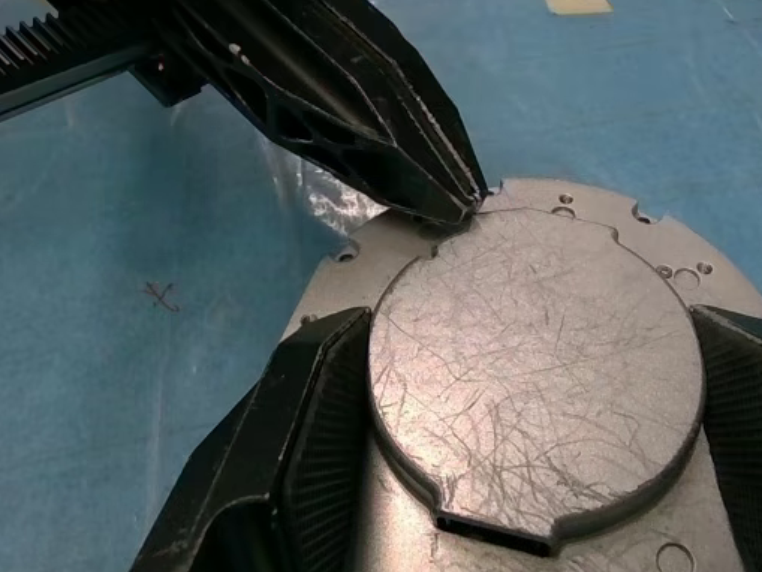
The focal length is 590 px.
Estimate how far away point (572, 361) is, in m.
0.093
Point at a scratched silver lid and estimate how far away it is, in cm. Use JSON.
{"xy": [538, 366], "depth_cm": 9.2}
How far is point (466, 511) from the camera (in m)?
0.078
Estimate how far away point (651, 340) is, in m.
0.095
